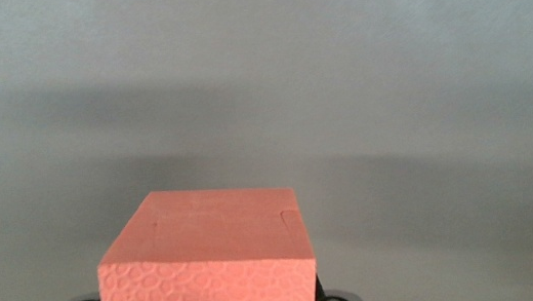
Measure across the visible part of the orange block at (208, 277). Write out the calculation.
Physical size ≈ 5.8 cm
Opposite edges: (98, 277), (315, 277)
Apparent size = 315 - 98 = 217 px
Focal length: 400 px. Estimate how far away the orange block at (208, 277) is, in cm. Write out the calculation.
Depth = focal length * physical size / apparent size = 400 * 5.8 / 217 = 10.7 cm
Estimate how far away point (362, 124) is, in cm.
28.4
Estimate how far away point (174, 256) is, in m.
0.11
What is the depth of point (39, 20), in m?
0.29
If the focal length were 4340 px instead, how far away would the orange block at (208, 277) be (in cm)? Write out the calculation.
Depth = focal length * physical size / apparent size = 4340 * 5.8 / 217 = 116.0 cm
